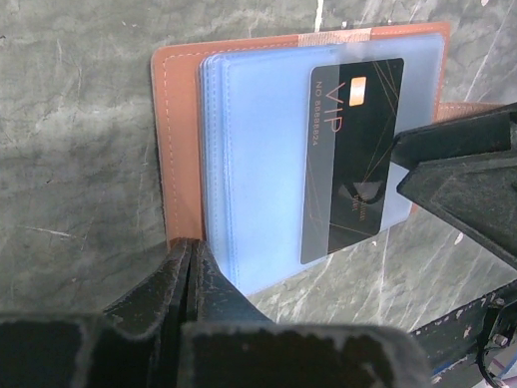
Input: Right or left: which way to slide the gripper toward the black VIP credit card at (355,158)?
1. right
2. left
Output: 1
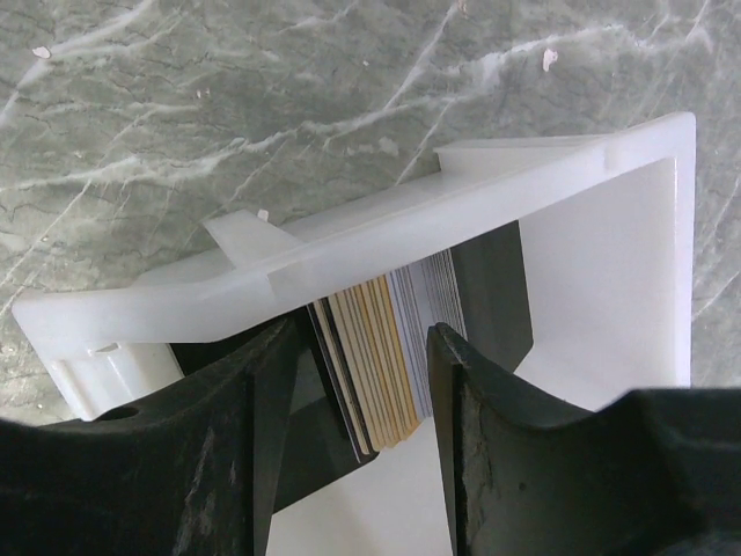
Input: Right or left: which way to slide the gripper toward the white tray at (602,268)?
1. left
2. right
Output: 2
